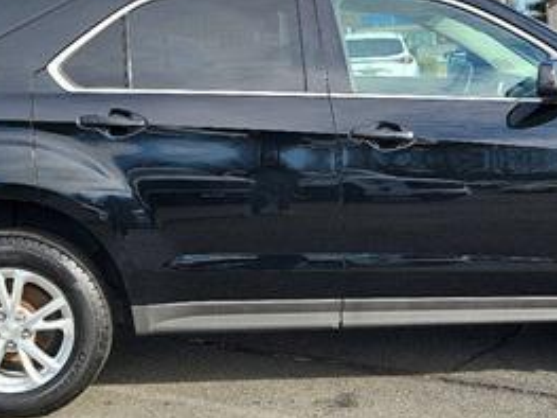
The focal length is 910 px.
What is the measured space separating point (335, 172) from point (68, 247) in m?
1.14

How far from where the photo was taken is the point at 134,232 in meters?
3.70

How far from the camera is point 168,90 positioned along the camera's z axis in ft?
12.2

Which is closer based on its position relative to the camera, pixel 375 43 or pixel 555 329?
pixel 375 43

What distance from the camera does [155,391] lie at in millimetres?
4069

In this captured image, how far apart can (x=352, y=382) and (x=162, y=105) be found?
1.48 meters

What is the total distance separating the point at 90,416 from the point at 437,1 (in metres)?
2.25

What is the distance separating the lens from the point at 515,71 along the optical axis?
3731 mm

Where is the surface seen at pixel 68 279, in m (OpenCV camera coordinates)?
(-0.84, 0.28, 3.73)

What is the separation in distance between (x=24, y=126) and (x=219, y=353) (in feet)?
4.98

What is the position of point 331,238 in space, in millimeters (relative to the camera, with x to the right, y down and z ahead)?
(218, 120, 3692)

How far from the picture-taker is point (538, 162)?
143 inches

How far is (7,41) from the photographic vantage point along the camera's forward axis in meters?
3.78

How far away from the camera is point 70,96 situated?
3706 mm

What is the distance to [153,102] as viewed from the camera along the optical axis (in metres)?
3.69

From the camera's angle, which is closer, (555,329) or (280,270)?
(280,270)

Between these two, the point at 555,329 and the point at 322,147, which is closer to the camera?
the point at 322,147

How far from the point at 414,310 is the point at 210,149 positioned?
42.1 inches

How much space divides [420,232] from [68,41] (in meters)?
1.63

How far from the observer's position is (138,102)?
3.69 meters

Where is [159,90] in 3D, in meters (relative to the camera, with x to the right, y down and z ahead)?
(-0.47, -0.48, 3.71)
